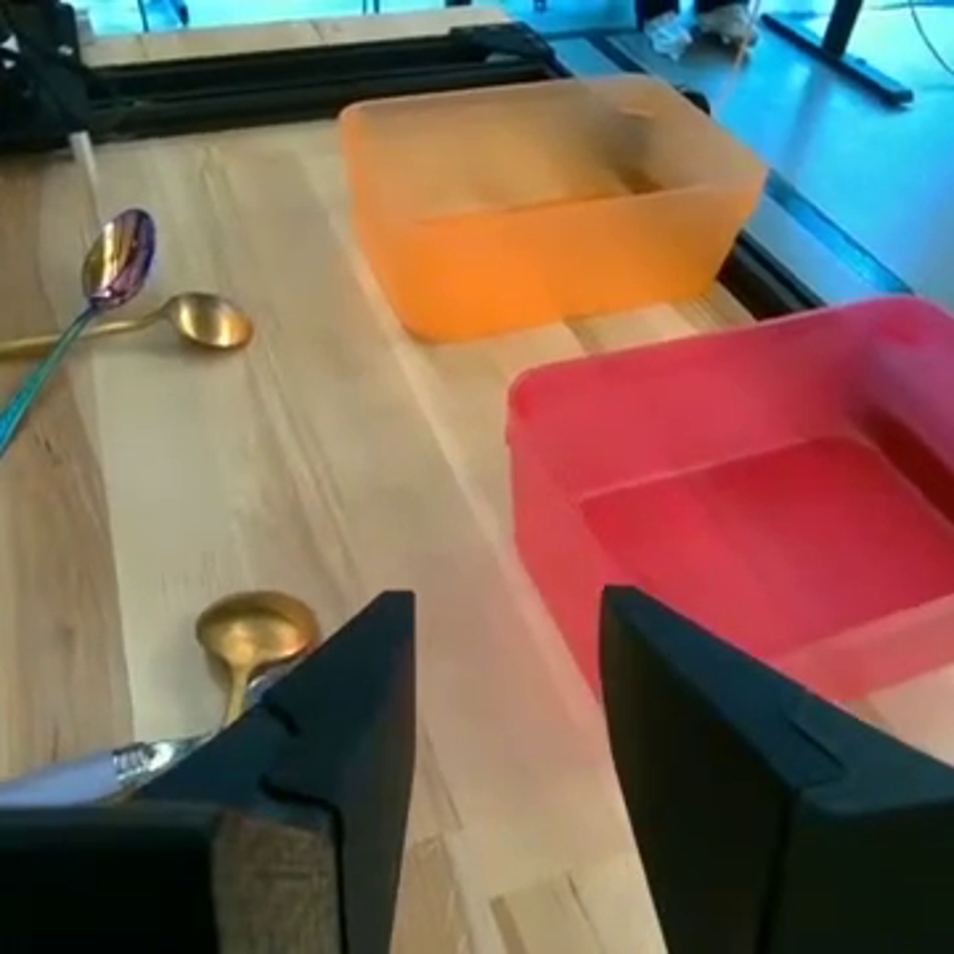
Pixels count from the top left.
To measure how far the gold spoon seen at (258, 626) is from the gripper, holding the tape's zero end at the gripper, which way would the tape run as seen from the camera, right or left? left
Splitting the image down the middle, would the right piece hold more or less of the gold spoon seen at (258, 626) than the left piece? less
